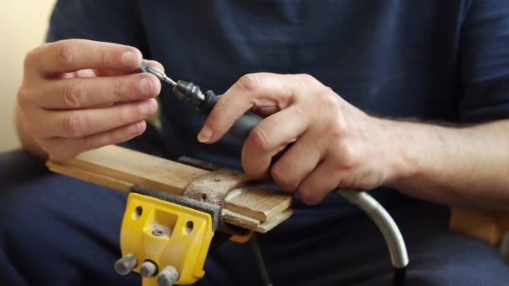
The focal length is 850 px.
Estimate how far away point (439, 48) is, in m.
0.71
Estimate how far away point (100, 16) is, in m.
0.77
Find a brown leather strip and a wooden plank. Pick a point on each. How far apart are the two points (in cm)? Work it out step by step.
Brown leather strip: at (216, 186), depth ≈ 59.0 cm
Wooden plank: at (171, 181), depth ≈ 60.7 cm
Difference across the image ≈ 3.3 cm
Depth difference = 60.7 - 59.0 = 1.7 cm
Straight-line distance = sqrt(difference across the image^2 + depth difference^2) = sqrt(3.3^2 + 1.7^2) = 3.7 cm
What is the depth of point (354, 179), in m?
0.60
